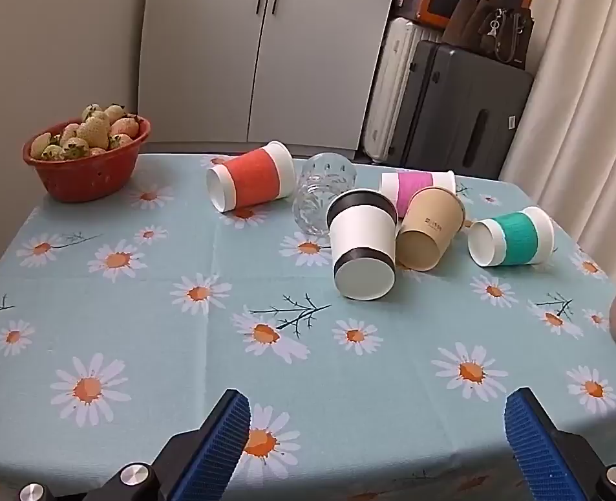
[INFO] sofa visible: 0
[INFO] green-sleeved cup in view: 1
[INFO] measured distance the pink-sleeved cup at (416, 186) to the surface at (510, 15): 43 inches
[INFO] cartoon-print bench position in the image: Cartoon-print bench not visible
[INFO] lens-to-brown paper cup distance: 15 inches
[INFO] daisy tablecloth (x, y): (198, 349)
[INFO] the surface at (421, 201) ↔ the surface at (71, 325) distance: 15 inches
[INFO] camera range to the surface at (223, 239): 17 inches
